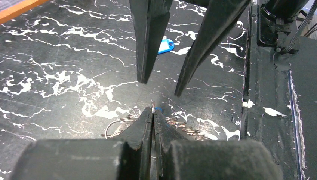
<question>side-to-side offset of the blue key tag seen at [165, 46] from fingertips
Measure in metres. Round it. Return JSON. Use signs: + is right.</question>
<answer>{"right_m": 0.02}</answer>
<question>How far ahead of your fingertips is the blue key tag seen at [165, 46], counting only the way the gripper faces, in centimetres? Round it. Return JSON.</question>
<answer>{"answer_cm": 16}</answer>
